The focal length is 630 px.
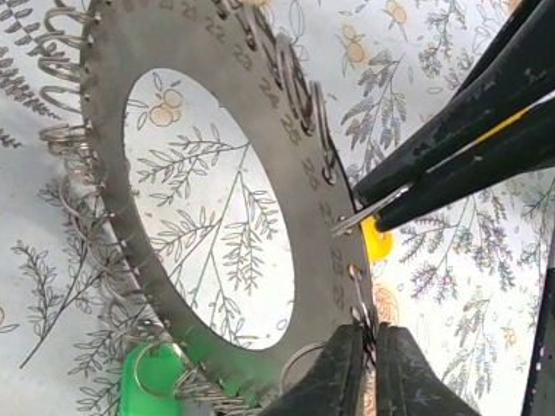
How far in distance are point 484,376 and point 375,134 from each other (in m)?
0.14

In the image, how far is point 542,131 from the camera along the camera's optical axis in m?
0.10

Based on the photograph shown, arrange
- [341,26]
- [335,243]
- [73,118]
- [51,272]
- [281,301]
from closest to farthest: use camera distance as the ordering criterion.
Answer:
[335,243] → [51,272] → [73,118] → [281,301] → [341,26]

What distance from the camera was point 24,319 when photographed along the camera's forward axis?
0.755ft

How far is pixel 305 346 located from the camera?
6.34 inches

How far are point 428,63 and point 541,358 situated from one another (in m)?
0.19

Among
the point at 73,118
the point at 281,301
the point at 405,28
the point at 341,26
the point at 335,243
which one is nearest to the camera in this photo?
the point at 335,243

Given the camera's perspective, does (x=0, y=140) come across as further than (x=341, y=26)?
No

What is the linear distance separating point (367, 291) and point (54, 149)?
156mm

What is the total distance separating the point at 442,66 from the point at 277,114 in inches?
10.32

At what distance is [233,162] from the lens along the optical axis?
28.6cm

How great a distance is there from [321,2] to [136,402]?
0.720ft

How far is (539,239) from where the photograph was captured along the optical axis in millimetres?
379

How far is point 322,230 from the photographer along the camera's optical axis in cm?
14.2

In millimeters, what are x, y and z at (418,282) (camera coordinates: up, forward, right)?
(-39, 320, 74)

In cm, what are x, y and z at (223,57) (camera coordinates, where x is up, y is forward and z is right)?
(3.4, 15.1, -1.1)

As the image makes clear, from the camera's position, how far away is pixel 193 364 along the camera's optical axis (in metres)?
0.24

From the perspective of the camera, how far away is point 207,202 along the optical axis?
10.85 inches

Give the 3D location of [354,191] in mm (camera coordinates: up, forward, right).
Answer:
(3, 131, 16)

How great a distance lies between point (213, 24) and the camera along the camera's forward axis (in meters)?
0.15

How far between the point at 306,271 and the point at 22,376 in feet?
0.41

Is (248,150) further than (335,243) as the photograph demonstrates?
Yes

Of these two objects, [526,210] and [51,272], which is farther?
[526,210]
